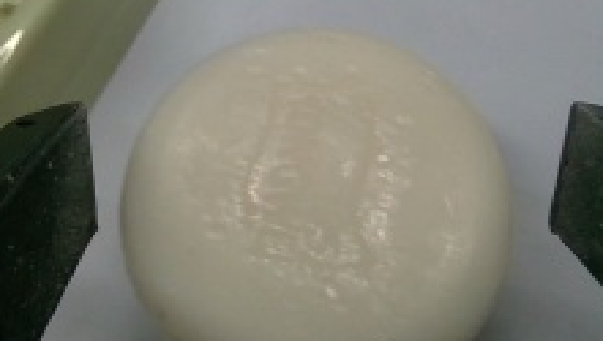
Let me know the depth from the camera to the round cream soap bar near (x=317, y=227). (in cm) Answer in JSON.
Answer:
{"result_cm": 9.2}
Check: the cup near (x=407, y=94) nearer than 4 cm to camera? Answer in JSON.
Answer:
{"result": null}
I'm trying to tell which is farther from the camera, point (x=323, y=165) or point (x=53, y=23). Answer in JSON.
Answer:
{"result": "point (x=53, y=23)"}
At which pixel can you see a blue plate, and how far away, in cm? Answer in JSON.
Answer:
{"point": null, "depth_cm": null}
